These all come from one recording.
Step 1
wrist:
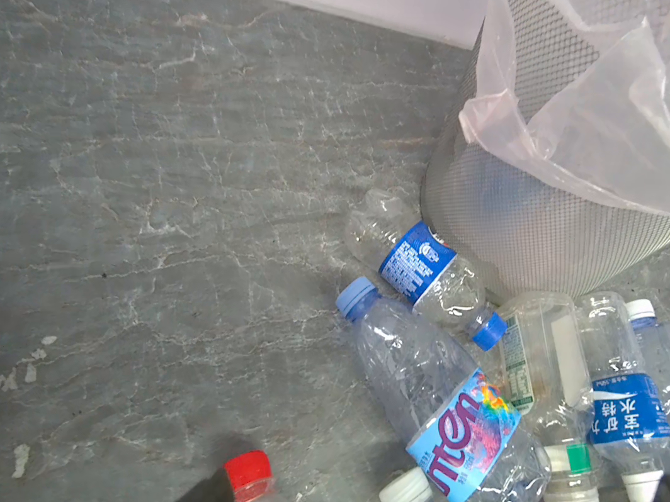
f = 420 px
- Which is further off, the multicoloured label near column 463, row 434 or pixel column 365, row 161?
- pixel column 365, row 161
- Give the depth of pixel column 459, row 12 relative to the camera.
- 574 millimeters
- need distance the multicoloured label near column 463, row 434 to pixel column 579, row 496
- 105 millimeters
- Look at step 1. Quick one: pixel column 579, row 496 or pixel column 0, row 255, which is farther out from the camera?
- pixel column 0, row 255
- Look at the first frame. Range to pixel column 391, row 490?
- 268 millimeters
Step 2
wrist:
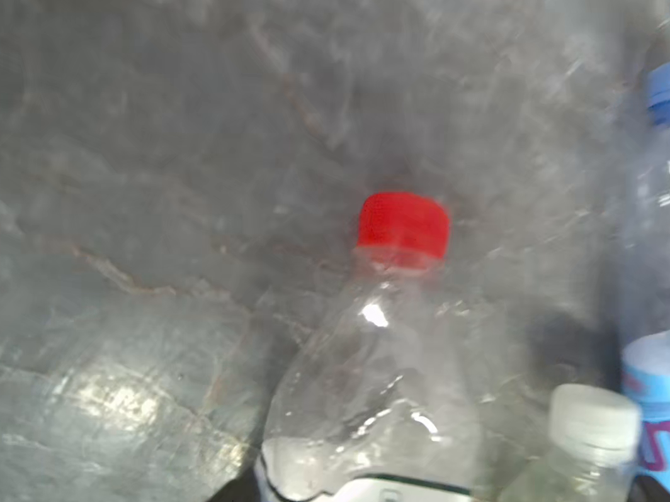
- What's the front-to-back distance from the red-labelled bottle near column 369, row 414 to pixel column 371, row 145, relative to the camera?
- 40 millimeters
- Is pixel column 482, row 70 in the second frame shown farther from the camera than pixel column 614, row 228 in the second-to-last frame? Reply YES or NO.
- NO
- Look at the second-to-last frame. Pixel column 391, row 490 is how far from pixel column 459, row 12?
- 565 millimeters
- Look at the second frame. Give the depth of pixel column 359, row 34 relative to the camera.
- 161 millimeters
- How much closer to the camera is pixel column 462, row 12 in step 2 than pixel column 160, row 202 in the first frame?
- 227 millimeters
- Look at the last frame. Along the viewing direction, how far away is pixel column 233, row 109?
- 157 millimeters
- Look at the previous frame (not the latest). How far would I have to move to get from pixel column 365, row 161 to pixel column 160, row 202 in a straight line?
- 188 millimeters
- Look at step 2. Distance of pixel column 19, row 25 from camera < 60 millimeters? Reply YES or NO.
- NO
